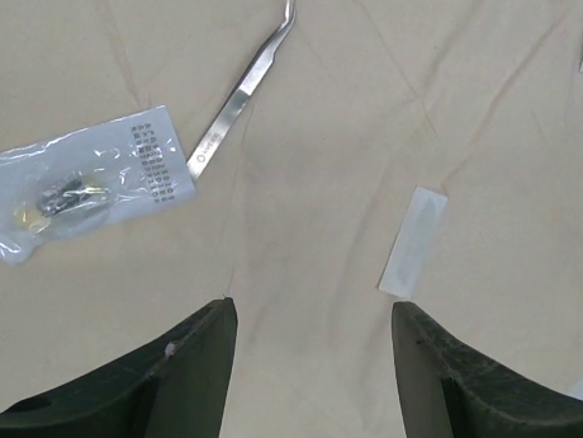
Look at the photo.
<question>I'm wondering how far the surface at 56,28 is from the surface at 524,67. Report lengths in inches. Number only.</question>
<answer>10.7</answer>
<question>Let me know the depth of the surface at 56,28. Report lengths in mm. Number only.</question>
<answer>254</answer>
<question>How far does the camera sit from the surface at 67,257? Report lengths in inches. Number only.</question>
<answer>10.6</answer>
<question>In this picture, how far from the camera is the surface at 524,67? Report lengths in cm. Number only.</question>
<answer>31.6</answer>
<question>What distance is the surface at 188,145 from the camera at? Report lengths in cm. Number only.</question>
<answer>27.5</answer>
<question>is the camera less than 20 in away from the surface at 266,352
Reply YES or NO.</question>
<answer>YES.</answer>
